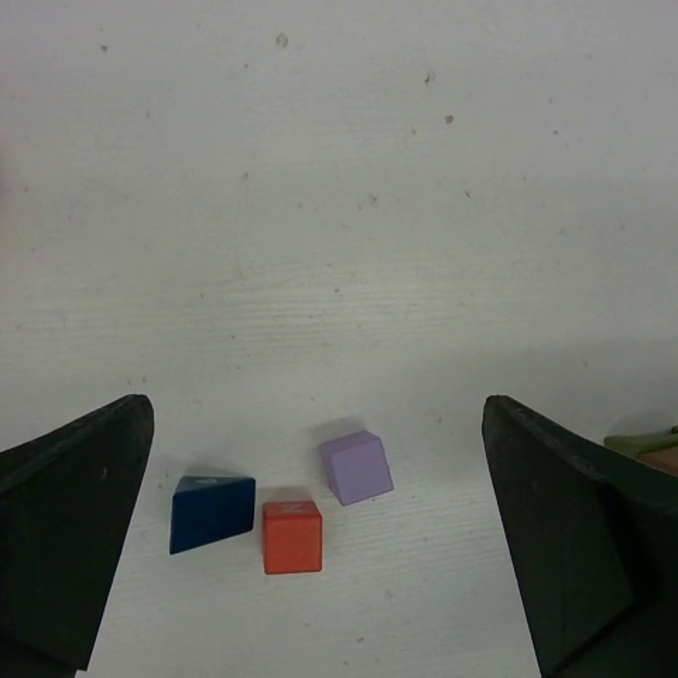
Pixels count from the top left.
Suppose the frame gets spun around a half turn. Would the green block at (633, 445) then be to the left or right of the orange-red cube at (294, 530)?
Left.
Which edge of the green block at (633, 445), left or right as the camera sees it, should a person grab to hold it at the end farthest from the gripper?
Right.
